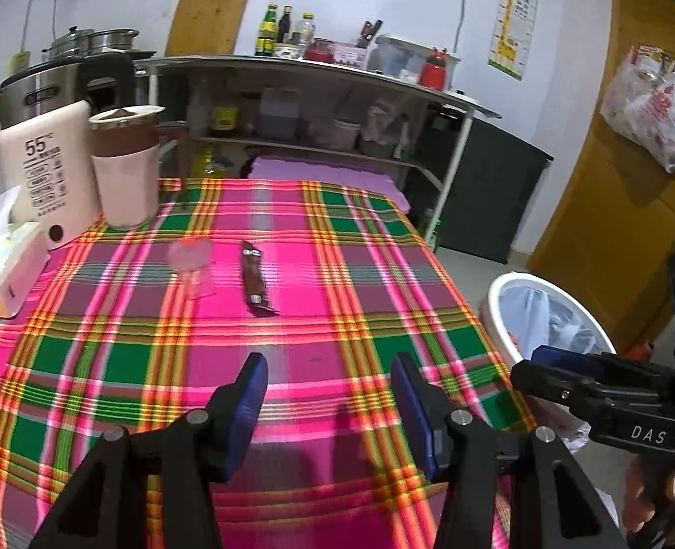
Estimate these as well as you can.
If I drew a straight line from the surface at (303, 159) to the dark brown wrapper at (253, 279), how long would it be (centimeters)? Reply in plain English.
98.3 cm
If I drew a straight line from the surface at (325, 191) to the surface at (117, 362), how long would it be (centimeters)? Reply in plain English.
35.2 cm
If I drew a straight line from the surface at (302, 111) to the surface at (226, 373), how long would it be (centimeters)? Reply in plain English.
117.5 cm
If I drew a straight line from the surface at (399, 45) to the surface at (164, 419), how long would it be (centimeters)? Reply in plain English.
118.0 cm
Identify whichever of the dark brown wrapper at (253, 279) and the surface at (164, 419) lies farther from the camera. Reply in plain English.
the dark brown wrapper at (253, 279)
Where along the depth axis is the surface at (325, 191), counting from the camera (centimeters)? Reply in plain English.
42.8 cm from the camera.
Does the camera see the surface at (303, 159) from a shorter distance than the surface at (117, 362)?
no
Tell me how far into the scene the surface at (399, 45) sits, measured from the camera. Report lengths in centimeters. Reply in plain English.
The depth is 81.9 cm.
